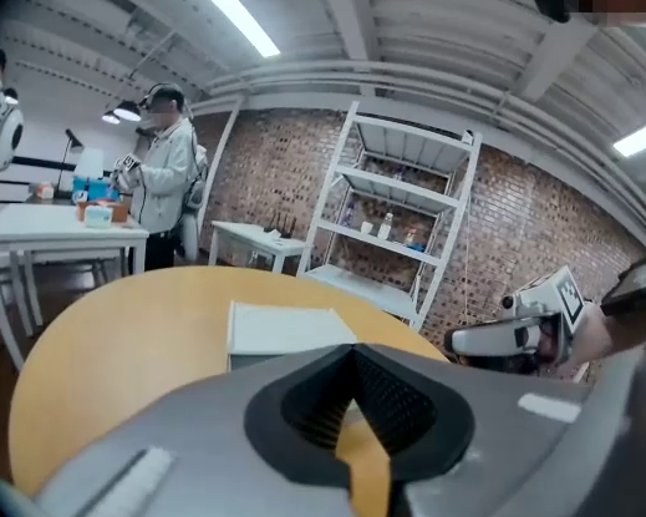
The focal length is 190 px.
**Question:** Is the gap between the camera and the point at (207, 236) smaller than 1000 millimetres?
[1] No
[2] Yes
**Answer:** 1

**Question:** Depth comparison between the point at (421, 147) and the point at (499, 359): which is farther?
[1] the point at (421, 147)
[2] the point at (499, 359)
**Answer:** 1

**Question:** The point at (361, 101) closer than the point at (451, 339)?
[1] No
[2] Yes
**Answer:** 1

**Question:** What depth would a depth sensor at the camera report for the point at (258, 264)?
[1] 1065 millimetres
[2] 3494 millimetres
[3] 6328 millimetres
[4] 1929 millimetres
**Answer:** 4

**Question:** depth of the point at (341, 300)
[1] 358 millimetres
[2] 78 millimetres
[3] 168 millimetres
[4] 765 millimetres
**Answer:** 4

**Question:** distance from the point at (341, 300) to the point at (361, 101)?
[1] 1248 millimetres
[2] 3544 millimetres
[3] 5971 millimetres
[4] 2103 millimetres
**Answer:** 4

